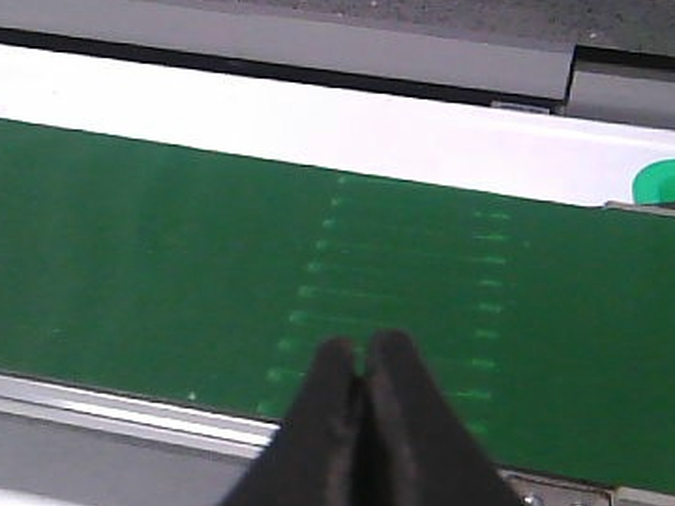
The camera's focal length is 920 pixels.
In terms of distance to the camera, between the green belt at (143, 235) and the spot at pixel (51, 100) the larger belongs to the spot at pixel (51, 100).
The spot at pixel (201, 38) sits 63.2cm from the camera.
The distance from the spot at pixel (567, 278) to the green belt at (143, 235) is 18.0cm.
The camera depth at the spot at pixel (567, 278) is 38.5cm.
Going straight from the spot at pixel (576, 325) to the spot at pixel (252, 208) covers 14.9cm.
Measured from the camera, the spot at pixel (252, 208) is 41.5cm away.
The range from the camera to the spot at pixel (342, 72) is 63.0cm.
